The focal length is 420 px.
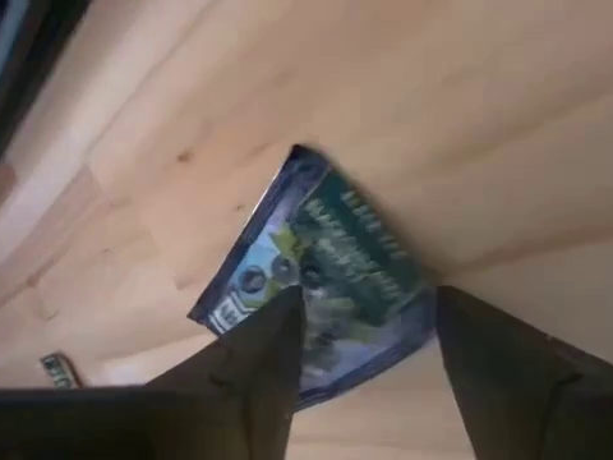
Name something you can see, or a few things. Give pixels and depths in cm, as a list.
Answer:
- dark blue-teal sachet (316, 274): 12.0 cm

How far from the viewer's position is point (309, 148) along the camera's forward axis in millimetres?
120

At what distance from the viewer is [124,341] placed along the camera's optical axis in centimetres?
23.9

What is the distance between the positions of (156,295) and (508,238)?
0.529ft

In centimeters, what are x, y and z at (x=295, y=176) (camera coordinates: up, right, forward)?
(1.5, -0.3, 12.0)

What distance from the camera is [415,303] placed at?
10.9cm

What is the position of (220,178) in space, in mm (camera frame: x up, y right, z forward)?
(18, -30, 146)

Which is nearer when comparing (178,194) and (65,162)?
(178,194)

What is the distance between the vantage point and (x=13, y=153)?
0.240 meters

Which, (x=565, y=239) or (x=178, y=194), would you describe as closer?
(x=565, y=239)

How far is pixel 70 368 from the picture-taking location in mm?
306

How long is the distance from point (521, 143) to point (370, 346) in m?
0.067

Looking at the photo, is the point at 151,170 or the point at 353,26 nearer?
the point at 353,26

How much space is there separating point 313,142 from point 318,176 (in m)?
0.010

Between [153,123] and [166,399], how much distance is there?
141mm

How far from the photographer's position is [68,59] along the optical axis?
177 mm

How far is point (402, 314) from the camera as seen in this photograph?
111mm

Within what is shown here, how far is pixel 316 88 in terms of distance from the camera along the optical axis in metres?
0.112
